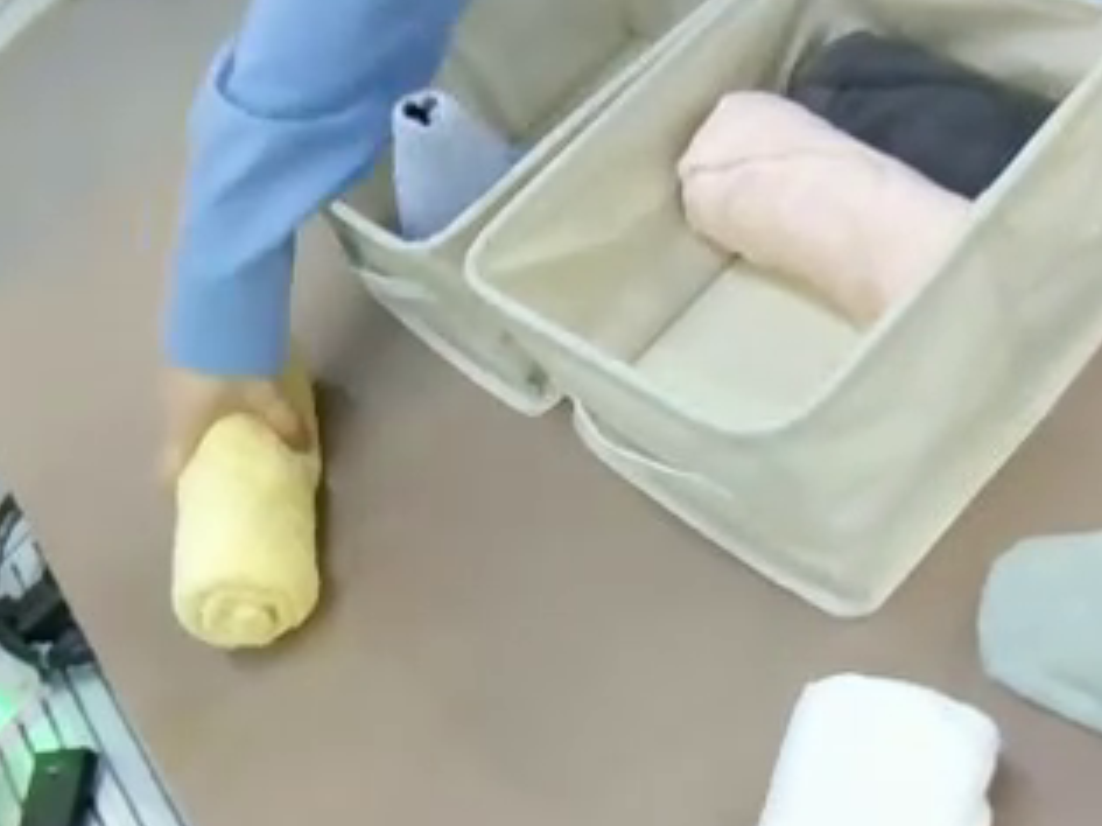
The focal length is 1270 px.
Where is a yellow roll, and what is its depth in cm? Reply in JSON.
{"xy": [243, 582], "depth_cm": 66.3}
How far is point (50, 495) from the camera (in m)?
0.894
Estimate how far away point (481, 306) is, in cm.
63.4
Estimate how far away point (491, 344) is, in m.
0.680
